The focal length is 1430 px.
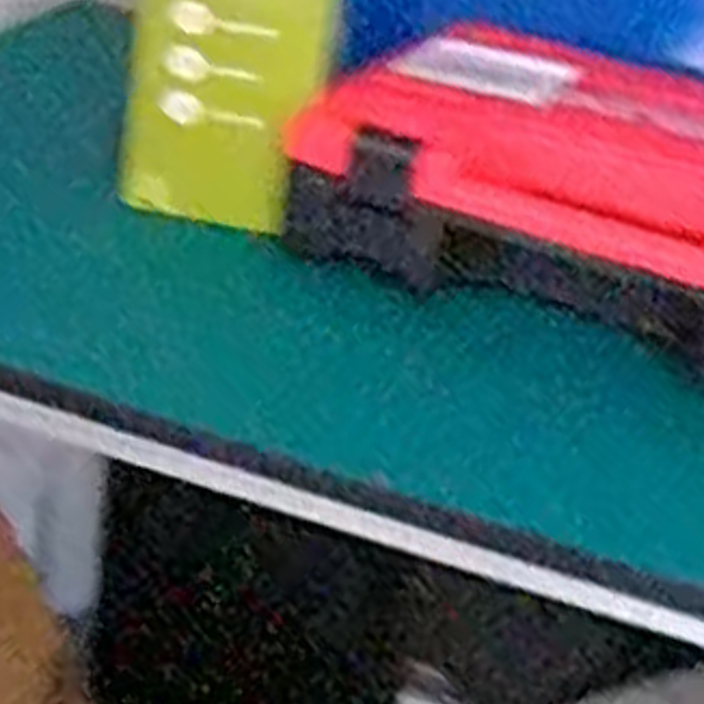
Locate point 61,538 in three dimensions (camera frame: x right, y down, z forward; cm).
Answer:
(-28.2, 18.0, 141.0)

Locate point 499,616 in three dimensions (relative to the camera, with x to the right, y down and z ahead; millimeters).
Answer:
(137, 244, 1388)

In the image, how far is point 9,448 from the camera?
1.310 m

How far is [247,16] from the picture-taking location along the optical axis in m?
0.822

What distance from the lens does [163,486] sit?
4.603ft

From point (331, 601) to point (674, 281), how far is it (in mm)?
735

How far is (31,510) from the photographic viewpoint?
139.2cm

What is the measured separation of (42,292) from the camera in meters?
0.926

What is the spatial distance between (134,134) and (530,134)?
0.243 m

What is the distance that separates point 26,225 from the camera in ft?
3.089

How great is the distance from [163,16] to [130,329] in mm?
208

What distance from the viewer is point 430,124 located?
0.810 m

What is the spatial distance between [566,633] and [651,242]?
2.207 feet

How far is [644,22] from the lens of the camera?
3.837ft

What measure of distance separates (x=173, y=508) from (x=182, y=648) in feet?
0.457

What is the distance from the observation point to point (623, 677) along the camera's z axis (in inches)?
53.49

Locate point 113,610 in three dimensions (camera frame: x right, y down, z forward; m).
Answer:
(-0.234, 0.250, 1.433)
